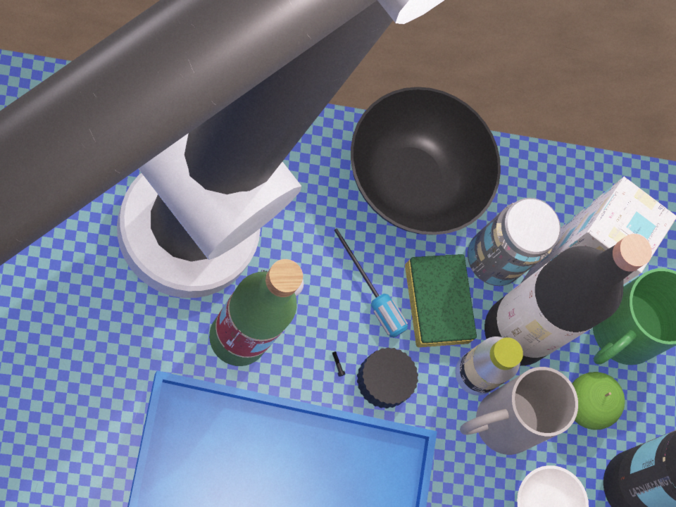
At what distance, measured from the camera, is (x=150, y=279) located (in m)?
1.572

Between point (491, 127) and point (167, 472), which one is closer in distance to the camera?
point (167, 472)

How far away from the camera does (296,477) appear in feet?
5.157

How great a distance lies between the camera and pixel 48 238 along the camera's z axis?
1583 mm

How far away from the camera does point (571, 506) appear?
162.8 cm

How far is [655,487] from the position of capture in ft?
5.055

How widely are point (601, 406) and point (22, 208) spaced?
0.792 metres

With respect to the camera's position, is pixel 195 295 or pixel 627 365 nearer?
pixel 195 295

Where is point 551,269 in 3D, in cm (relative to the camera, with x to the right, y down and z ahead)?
(20.1, 1.5, 149.7)

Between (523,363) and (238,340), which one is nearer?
(238,340)

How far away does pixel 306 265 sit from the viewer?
1.641 metres

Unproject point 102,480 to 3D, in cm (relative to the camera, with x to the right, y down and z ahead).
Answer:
(-22.7, 21.9, 152.9)

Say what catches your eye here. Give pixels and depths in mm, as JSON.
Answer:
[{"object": "sponge", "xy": [440, 301], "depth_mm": 1637}]

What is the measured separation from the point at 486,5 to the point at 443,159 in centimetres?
22.8

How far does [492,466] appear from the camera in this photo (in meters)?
1.627

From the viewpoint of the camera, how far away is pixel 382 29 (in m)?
1.162

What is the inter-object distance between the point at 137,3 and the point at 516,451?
27.82 inches

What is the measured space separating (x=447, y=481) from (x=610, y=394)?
0.613 ft
